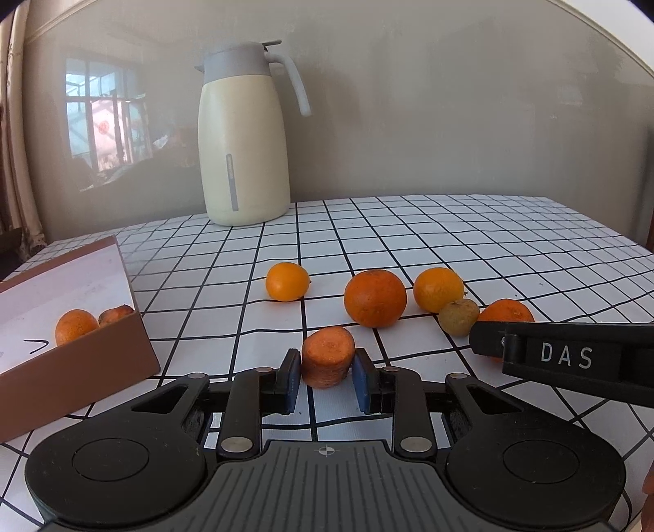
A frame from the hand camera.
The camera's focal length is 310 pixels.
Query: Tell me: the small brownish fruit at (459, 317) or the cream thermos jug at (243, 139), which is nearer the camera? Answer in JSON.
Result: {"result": "small brownish fruit"}
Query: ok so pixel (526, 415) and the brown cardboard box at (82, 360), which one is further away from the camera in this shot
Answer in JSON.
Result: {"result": "brown cardboard box at (82, 360)"}
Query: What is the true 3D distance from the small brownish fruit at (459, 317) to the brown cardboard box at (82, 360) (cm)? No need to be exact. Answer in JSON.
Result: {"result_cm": 23}
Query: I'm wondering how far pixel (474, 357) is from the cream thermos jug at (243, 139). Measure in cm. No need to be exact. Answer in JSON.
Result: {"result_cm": 37}
